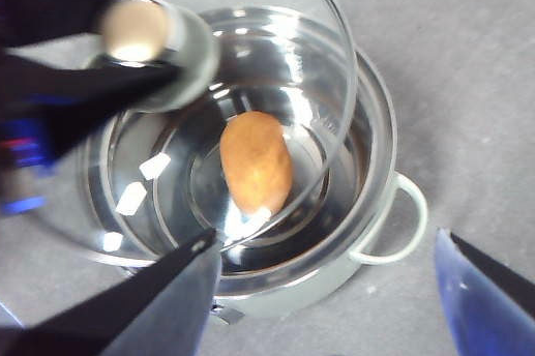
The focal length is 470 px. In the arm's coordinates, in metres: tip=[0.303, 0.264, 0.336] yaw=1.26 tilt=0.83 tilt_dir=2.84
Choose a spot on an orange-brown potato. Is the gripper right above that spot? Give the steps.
Orange-brown potato: at (256, 161)
Where the gripper would land: (323, 334)
Gap right in the image ~ -0.055 m
Gap up in the image ~ 0.116 m
Image right, in the arm's axes = (cos(yaw), sin(yaw)) = (cos(1.26), sin(1.26)) = (0.306, 0.952)
Image up, in the arm's axes = (-sin(yaw), cos(yaw)) = (-0.952, 0.306)
Move = gap right * image right + gap up * image up = -0.055 * (0.306, 0.952) + 0.116 * (-0.952, 0.306) = (-0.127, -0.017) m
New position = tip + move = (0.303, 0.264) + (-0.127, -0.017) = (0.176, 0.247) m
Length of the move = sqrt((-0.127)**2 + (-0.017)**2) = 0.128 m
Lined up (within 0.02 m)? 0.128 >= 0.02, so no
